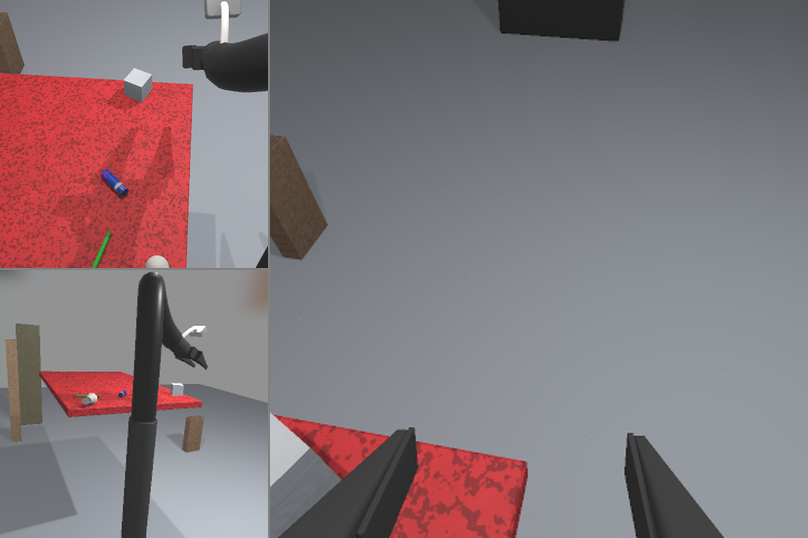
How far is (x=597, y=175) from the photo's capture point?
1.94 metres

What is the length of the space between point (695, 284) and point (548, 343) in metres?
0.55

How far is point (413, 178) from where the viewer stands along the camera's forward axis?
193.7 cm

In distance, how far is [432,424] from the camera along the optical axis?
1211 mm

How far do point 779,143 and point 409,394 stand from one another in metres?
1.92

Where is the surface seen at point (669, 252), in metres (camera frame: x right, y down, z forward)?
(0.469, -0.058, 1.623)

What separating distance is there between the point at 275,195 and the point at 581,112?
1454 mm

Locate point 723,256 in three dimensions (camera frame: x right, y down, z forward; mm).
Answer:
(654, -42, 1606)

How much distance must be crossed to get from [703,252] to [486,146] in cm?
108.1

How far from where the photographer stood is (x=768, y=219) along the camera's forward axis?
5.701ft

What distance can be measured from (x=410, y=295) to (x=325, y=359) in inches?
12.29

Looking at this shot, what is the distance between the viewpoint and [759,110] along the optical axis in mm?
2296

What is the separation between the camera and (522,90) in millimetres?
2459

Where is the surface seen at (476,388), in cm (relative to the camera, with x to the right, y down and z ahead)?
(-17.4, 33.5, 127.7)

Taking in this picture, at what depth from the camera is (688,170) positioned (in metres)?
1.96

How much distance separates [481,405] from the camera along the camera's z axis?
1243 mm

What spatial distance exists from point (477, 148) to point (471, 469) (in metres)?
1.94

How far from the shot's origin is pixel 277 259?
162.5cm
